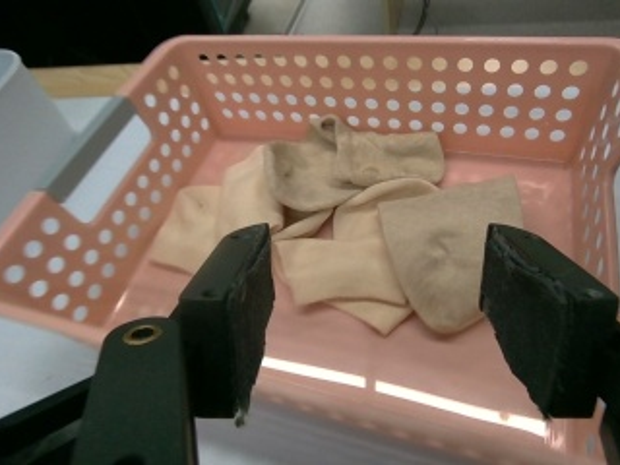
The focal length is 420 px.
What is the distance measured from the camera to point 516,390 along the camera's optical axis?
7.66 inches

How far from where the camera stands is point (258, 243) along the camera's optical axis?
88 millimetres

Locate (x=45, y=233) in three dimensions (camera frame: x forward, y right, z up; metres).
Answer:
(0.236, -0.141, -0.001)

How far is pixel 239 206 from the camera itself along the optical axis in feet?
0.880

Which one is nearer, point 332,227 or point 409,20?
point 332,227

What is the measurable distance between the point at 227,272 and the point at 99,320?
0.229 metres

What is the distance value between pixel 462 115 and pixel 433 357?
6.04 inches

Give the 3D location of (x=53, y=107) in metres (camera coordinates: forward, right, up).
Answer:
(0.379, -0.220, 0.108)

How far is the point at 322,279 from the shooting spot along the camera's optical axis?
24.0 cm

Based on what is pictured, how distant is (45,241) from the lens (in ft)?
0.776

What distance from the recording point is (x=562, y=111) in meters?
0.238

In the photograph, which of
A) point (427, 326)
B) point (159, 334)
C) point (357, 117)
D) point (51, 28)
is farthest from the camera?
point (51, 28)

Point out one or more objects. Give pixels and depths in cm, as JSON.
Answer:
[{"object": "pink perforated plastic basket", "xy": [557, 92], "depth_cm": 23.1}]

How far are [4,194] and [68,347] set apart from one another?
14.3cm

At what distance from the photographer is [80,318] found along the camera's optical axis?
0.259 metres

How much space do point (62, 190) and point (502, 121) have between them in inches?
10.36

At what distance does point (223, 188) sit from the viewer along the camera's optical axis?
294 millimetres

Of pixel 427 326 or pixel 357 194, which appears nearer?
pixel 427 326
